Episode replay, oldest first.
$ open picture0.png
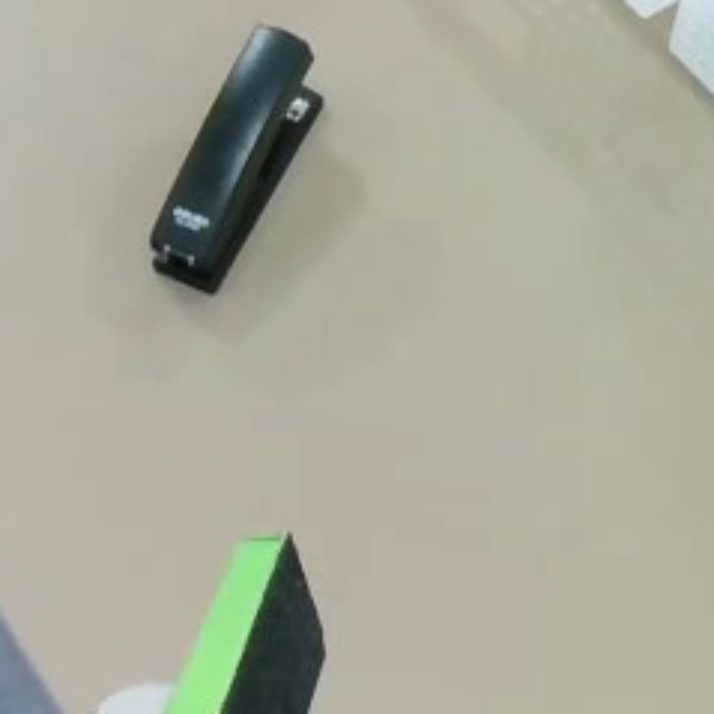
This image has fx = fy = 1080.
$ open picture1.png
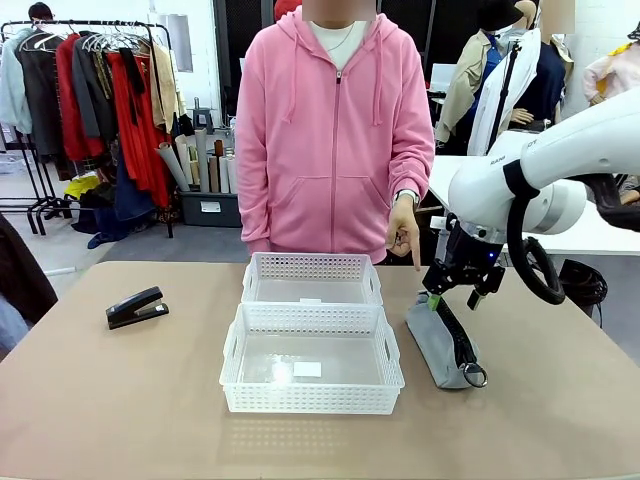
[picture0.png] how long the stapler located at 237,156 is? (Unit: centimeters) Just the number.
12.1
